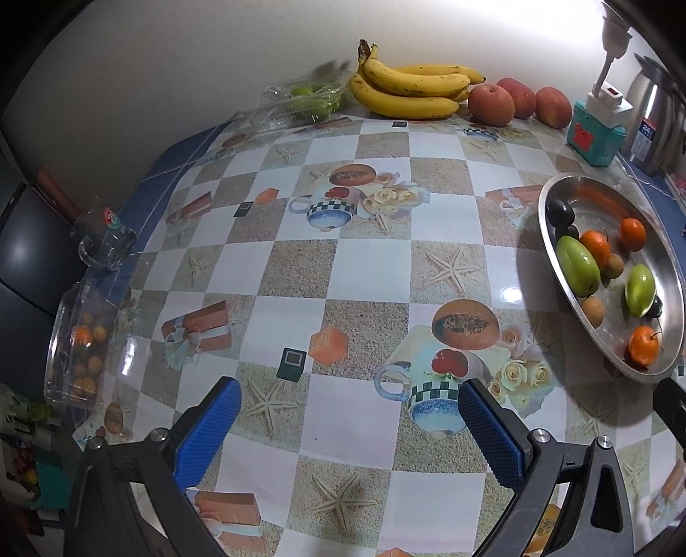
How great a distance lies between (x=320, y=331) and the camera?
202 millimetres

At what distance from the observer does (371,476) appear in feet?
0.49

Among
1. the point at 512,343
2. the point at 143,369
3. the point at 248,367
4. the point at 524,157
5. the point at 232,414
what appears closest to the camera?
the point at 232,414

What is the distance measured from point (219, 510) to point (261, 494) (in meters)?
0.04

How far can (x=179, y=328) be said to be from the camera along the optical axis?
232 mm

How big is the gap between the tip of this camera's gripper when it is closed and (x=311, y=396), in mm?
66

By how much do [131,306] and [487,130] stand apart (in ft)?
1.81

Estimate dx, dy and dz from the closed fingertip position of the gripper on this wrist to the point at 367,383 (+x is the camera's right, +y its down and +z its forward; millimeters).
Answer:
(14, 23, 47)

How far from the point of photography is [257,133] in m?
0.38

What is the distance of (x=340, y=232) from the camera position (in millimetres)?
243

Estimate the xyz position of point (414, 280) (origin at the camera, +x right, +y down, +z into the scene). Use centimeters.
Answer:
(5.4, -1.6, 20.6)

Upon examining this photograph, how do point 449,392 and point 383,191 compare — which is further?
point 383,191

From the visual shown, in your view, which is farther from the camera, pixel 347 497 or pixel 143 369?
pixel 143 369

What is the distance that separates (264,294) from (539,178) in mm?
335

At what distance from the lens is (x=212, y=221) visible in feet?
0.96

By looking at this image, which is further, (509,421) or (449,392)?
(449,392)

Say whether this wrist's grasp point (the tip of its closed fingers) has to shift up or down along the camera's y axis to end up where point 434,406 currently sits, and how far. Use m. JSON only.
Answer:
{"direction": "down", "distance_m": 0.037}

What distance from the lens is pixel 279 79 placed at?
0.38 meters

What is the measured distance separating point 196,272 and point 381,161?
249mm

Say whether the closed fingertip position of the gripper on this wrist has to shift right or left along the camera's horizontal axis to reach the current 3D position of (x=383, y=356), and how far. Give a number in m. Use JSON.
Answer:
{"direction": "right", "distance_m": 0.026}

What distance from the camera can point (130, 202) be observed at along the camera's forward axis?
42.3 cm

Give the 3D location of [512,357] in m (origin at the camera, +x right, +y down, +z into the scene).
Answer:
(0.123, 0.042, 0.164)

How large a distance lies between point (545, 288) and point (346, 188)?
222 millimetres

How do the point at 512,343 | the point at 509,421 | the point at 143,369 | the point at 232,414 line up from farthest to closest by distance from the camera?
the point at 143,369, the point at 512,343, the point at 232,414, the point at 509,421

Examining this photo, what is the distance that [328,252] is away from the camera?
9.25 inches

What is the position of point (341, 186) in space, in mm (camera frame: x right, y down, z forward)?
(-6, -126, 270)

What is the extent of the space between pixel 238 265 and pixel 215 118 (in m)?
0.50
